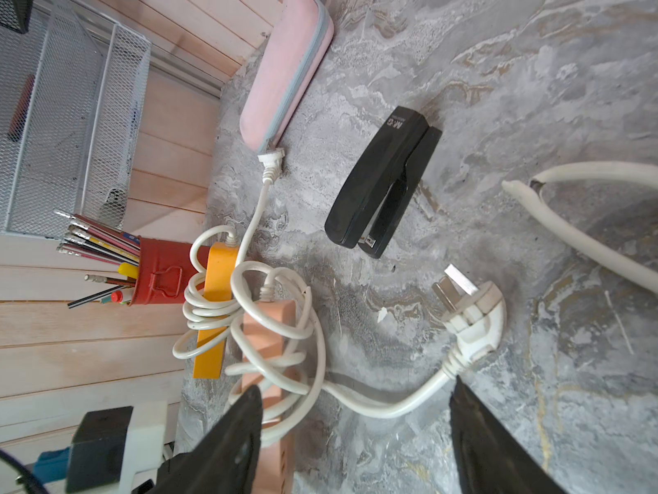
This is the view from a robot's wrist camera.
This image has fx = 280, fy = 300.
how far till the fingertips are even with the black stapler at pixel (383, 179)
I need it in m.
Roughly 0.123 m.

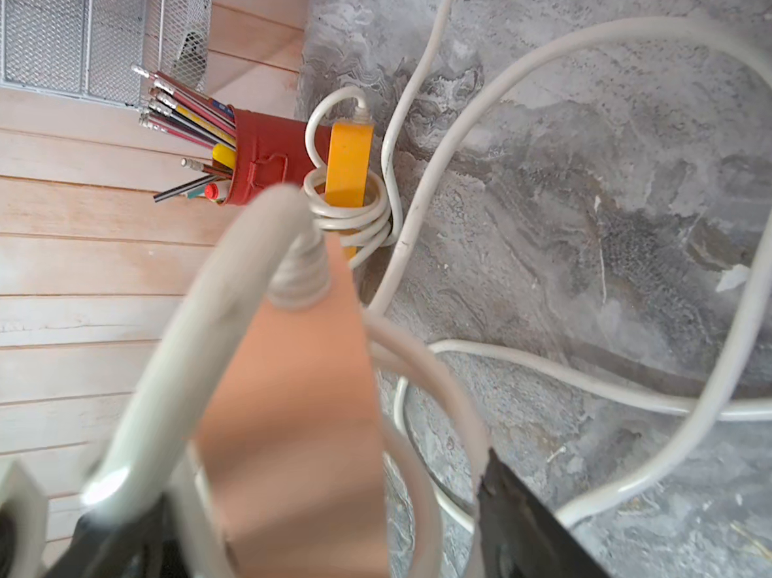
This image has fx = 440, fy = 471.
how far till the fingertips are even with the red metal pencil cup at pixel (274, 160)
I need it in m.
Roughly 0.347 m.

